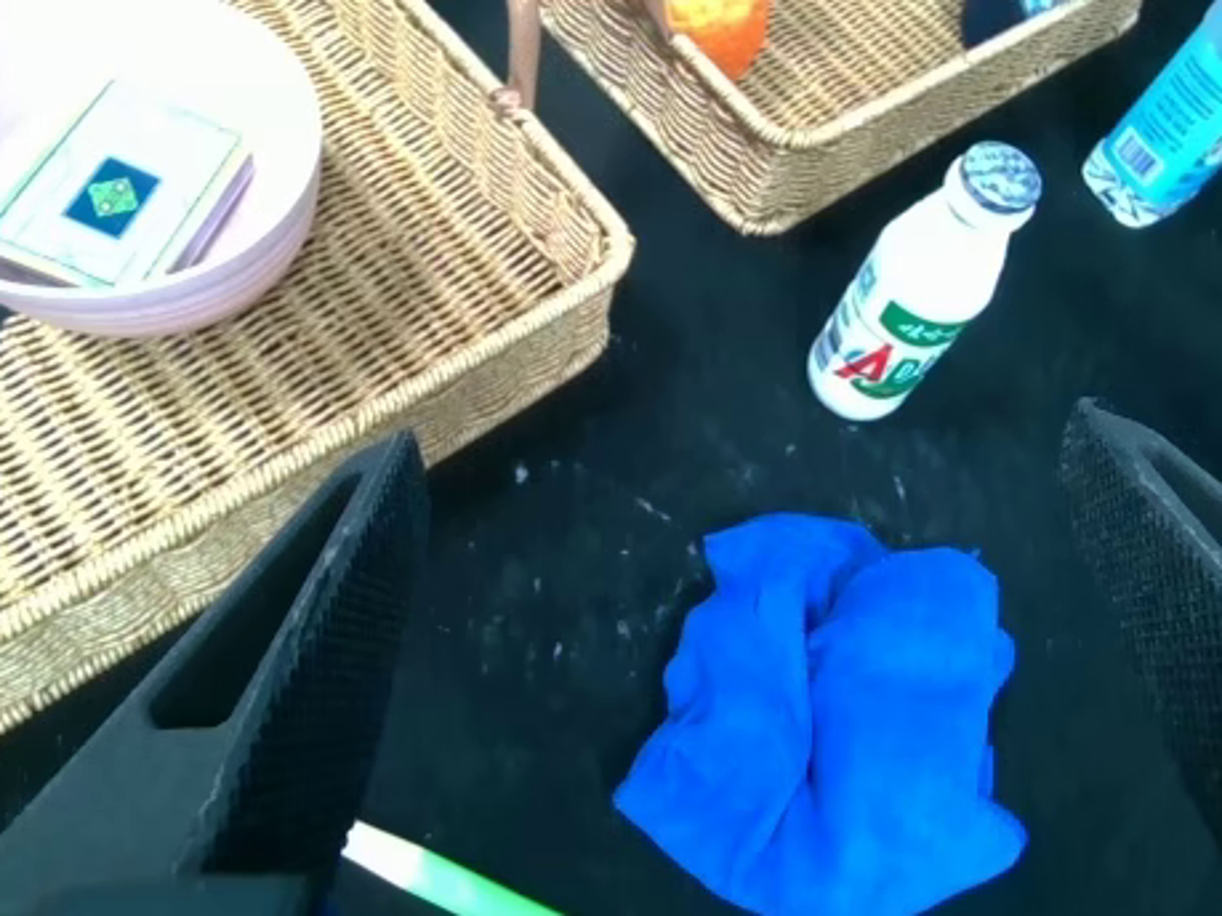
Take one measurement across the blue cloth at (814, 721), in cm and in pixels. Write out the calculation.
Real size ≈ 12.5 cm
Opposite edges: (666, 684), (991, 766)
Size in pixels = √((991 - 666)² + (766 - 684)²) = 335 px
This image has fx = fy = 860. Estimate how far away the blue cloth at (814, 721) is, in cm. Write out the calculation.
Depth = focal length × real size / size in pixels = 860 × 12.5 / 335 = 32.1 cm
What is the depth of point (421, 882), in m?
0.292
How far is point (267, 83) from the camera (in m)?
0.343
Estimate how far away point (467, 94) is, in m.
0.386
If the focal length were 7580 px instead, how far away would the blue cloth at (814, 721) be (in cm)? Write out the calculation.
Depth = focal length × real size / size in pixels = 7580 × 12.5 / 335 = 282.8 cm
